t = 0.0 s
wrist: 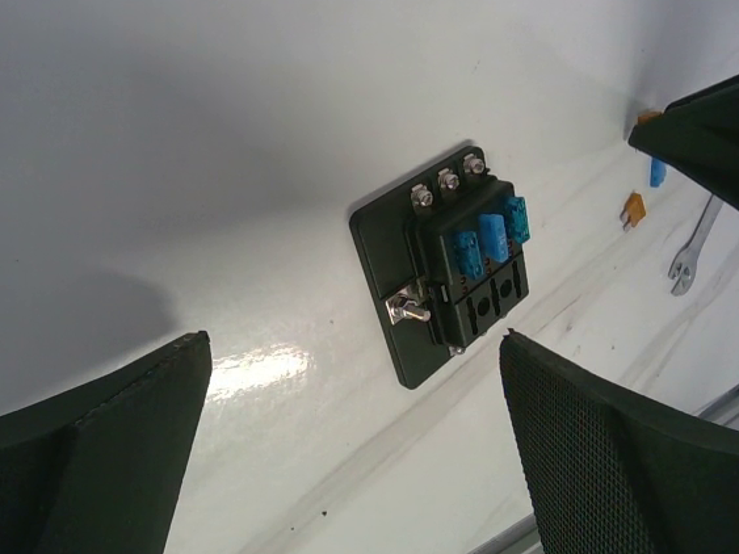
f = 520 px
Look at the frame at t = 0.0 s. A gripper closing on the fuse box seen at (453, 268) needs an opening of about 71 mm.
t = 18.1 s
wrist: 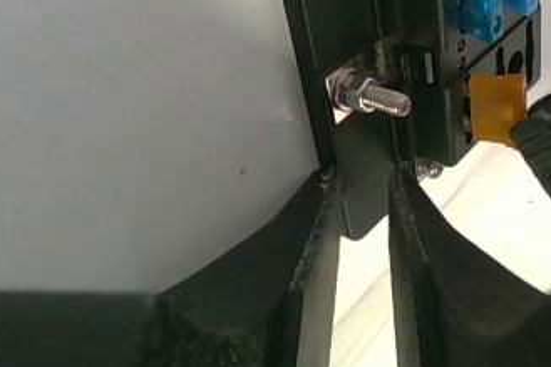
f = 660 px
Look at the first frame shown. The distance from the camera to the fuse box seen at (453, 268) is 199 mm.
